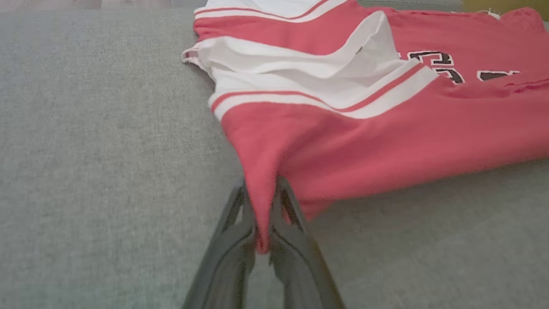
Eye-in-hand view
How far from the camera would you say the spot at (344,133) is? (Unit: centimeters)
14 centimeters
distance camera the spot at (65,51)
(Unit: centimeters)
21 centimeters
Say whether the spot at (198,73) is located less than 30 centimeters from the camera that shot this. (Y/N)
Y
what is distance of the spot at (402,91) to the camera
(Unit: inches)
7 inches
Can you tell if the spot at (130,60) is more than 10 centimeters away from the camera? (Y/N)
Y
